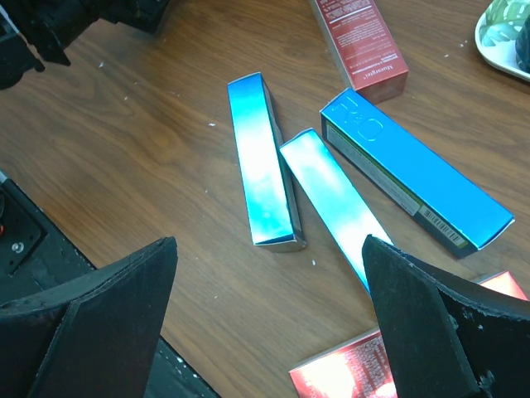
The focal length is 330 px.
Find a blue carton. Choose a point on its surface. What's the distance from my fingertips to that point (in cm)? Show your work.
Where the fingertips would meet: at (268, 243), depth ≈ 14.9 cm
Blue carton: at (445, 203), depth ≈ 27.0 cm
Forward = object depth - fingertip depth = 27.0 - 14.9 = 12.1 cm
Right of the fingertips ≈ 14.7 cm
Down from the fingertips ≈ -1.8 cm
Total distance = √(forward² + right² + down²) = √(12.1² + 14.7² + (-1.8)²) = 19.1 cm
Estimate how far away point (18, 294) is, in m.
0.409
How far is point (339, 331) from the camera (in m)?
0.309
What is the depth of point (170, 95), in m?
0.442
